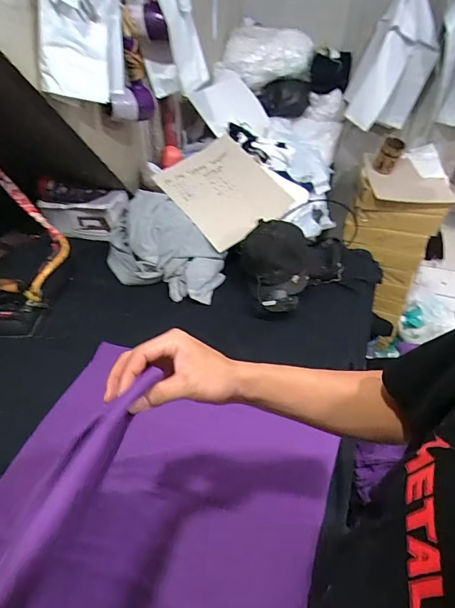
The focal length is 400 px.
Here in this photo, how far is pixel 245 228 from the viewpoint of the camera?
107.6 centimetres

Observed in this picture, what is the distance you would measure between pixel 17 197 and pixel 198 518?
87.8 cm

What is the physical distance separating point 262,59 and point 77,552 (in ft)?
5.101

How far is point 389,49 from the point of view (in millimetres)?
1329

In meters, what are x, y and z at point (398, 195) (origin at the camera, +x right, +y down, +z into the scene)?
(0.636, -0.400, 1.475)

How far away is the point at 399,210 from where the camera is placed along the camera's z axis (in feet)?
4.881

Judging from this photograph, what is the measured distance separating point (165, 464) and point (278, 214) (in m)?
0.735

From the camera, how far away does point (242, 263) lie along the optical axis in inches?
40.15

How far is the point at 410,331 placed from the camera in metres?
1.858

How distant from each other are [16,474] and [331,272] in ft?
2.626

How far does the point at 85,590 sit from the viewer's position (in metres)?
0.535

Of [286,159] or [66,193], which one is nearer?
[66,193]

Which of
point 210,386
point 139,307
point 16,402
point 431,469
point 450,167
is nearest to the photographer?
point 431,469

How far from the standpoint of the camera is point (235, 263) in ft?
3.529

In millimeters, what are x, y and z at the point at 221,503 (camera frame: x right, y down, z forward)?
(-10, 326, 650)

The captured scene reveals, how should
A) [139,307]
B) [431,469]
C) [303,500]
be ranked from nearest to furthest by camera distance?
[431,469], [303,500], [139,307]

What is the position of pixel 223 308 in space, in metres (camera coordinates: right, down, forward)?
(-0.011, 0.011, 0.992)

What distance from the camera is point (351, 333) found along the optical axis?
105.1cm

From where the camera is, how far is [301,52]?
146.0 centimetres

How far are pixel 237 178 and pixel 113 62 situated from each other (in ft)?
1.463

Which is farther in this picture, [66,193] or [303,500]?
[66,193]

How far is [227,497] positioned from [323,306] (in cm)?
54.5

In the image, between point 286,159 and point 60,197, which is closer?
point 60,197
